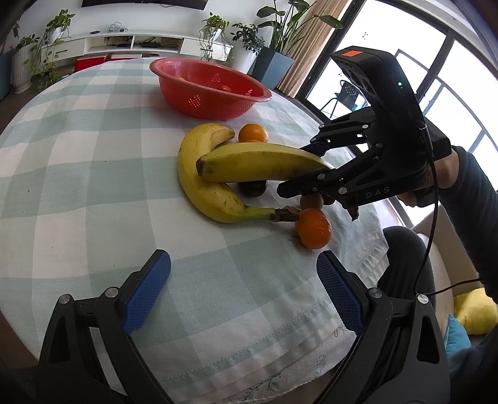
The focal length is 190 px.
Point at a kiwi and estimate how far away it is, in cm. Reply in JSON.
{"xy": [311, 201], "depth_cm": 19.0}
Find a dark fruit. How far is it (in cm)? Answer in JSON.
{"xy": [252, 188], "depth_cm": 18.2}
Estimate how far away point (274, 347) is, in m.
0.102
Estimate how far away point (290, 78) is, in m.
2.221
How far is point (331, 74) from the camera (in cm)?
223.6
